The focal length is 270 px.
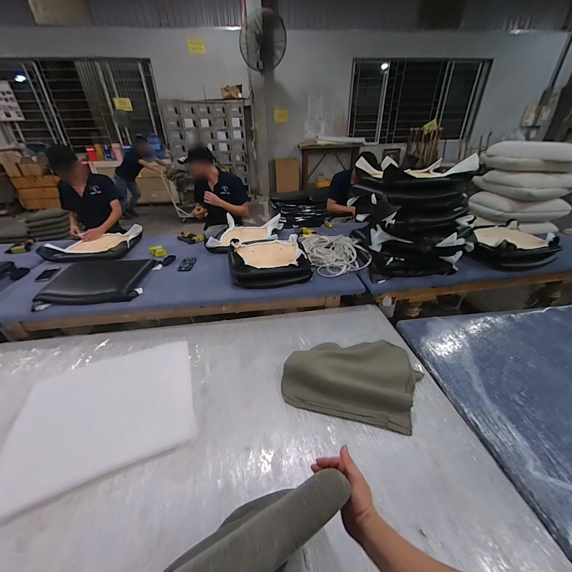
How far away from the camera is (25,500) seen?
0.76 meters

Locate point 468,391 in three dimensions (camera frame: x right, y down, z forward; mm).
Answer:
(687, 397, 1015)

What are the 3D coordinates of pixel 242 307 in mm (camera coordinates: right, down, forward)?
(-241, 120, 1487)

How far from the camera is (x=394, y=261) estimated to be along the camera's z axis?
4.781 ft

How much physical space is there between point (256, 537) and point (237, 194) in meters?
2.21

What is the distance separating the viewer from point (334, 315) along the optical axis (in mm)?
1483

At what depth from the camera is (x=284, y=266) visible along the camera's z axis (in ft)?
4.73

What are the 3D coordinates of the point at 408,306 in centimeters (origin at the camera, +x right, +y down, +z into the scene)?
(75.0, 12.5, 164.7)

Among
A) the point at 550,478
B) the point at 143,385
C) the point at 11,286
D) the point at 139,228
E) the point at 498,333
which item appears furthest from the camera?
the point at 139,228

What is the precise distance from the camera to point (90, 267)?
1690 mm

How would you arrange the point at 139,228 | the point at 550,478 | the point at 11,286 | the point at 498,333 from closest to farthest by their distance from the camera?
1. the point at 550,478
2. the point at 498,333
3. the point at 11,286
4. the point at 139,228

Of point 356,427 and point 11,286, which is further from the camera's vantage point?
point 11,286

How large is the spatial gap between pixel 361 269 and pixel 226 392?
1.00 metres

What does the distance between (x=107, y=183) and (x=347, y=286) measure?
2.18 metres

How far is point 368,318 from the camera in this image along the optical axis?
1421mm

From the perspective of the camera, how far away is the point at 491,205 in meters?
2.13

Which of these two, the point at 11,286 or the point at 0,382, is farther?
the point at 11,286

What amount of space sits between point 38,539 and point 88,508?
110mm

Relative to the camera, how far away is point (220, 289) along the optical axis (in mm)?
1486

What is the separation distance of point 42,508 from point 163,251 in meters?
1.42

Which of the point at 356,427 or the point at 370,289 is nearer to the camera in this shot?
the point at 356,427

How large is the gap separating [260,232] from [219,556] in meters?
1.87

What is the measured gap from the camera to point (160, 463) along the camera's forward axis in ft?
2.76
